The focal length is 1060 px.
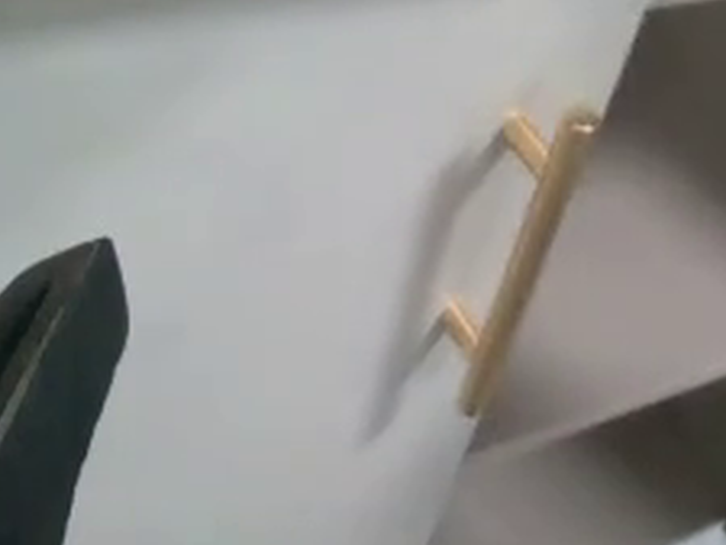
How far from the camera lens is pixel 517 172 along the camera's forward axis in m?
0.353

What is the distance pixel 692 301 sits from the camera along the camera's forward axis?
66.3cm

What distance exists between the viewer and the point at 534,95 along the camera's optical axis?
0.328 meters

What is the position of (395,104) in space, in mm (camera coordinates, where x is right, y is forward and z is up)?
(10, 299, 47)

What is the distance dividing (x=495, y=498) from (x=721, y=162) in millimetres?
318

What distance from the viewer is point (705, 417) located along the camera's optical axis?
88.1 cm

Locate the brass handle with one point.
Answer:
(521,256)

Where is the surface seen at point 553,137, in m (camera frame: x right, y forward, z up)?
(0.064, 0.349, 0.045)

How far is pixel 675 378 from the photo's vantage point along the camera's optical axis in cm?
61.3

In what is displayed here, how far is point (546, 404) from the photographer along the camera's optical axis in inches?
22.83

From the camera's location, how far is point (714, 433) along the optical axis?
87.2cm

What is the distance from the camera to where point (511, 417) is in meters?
0.571
